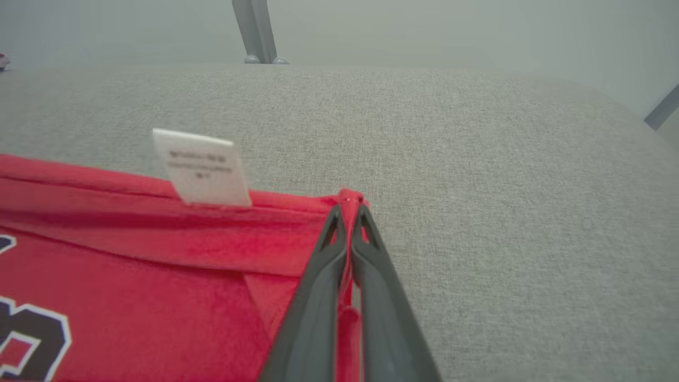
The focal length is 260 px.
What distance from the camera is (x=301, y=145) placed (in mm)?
205

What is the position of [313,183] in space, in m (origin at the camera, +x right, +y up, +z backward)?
(-0.018, 0.004, -0.180)

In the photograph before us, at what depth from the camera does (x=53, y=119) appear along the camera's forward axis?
237 millimetres

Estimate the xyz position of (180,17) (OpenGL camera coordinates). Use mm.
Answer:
(-347, 377, -555)

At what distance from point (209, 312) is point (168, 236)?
0.05 metres

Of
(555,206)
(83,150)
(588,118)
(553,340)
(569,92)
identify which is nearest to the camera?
(553,340)

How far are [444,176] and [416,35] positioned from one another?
1.552 feet

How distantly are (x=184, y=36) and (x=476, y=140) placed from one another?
2.205 ft

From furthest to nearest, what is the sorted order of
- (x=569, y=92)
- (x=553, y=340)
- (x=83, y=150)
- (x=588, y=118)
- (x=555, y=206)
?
(x=569, y=92) → (x=588, y=118) → (x=83, y=150) → (x=555, y=206) → (x=553, y=340)

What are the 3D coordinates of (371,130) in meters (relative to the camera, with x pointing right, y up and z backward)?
(0.026, 0.049, -0.218)

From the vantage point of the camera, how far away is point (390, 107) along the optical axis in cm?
24.2

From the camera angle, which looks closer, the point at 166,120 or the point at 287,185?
the point at 287,185

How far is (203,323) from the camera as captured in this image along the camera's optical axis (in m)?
0.13

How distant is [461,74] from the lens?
0.30 meters

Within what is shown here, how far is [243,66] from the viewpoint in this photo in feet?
1.02

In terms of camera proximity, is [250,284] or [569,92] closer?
[250,284]

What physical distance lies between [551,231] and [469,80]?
0.20 meters

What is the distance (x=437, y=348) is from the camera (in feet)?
0.40

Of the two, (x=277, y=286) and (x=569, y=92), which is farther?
(x=569, y=92)

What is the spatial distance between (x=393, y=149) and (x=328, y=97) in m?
0.09

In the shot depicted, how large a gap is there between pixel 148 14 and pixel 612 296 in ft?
2.73

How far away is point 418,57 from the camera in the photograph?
1.859ft

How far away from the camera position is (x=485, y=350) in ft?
0.40
